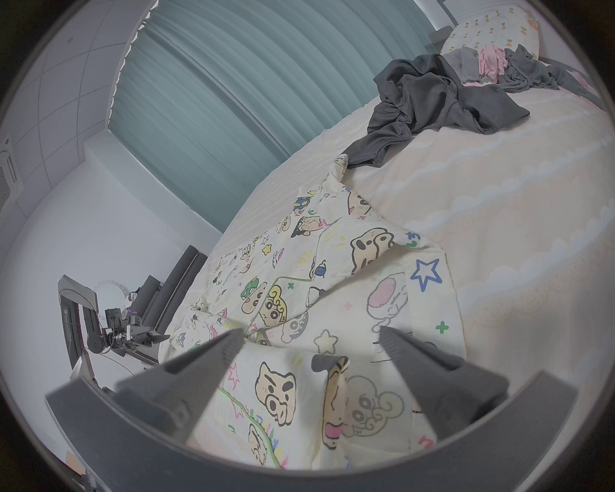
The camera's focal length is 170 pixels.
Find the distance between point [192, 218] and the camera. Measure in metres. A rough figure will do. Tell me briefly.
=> Depth: 2.1m.
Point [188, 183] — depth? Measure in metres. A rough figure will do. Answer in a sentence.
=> That's 1.8m.
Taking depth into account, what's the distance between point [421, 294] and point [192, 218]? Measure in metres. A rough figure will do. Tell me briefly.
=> Around 2.7m.
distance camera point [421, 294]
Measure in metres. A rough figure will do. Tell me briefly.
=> Looks like 0.1m.
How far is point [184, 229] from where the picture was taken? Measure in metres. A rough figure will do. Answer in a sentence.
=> The depth is 2.0m.
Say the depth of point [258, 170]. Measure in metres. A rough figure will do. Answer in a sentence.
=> It's roughly 1.6m from the lens.
